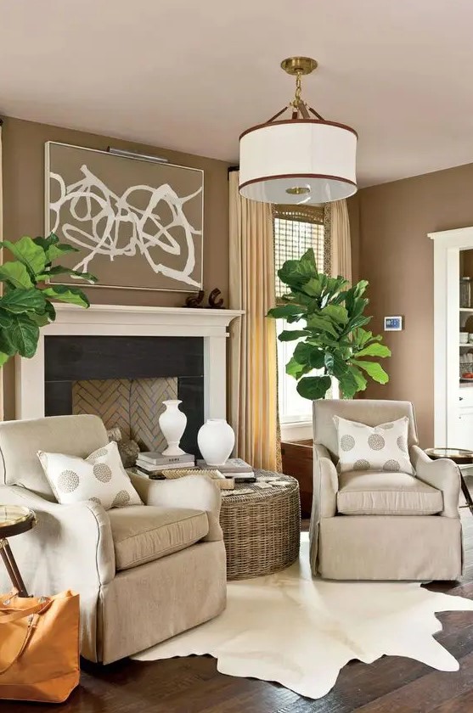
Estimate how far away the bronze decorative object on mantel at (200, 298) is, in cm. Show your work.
Opposite edges: (185, 299), (223, 299)
Physical size ≈ 28.1 cm
Apparent size = 223 - 185 = 38 px
Focal length ≈ 720 px
Depth = focal length × physical size / apparent size = 720 × 28.1 / 38 = 532.4 cm
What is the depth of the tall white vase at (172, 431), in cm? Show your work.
Opposite edges: (172, 399), (172, 456)
Physical size ≈ 35.8 cm
Apparent size = 456 - 399 = 57 px
Depth = focal length × physical size / apparent size = 720 × 35.8 / 57 = 452.2 cm
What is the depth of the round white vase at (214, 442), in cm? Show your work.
Opposite edges: (216, 418), (216, 466)
Physical size ≈ 28.5 cm
Apparent size = 466 - 418 = 48 px
Depth = focal length × physical size / apparent size = 720 × 28.5 / 48 = 427.5 cm
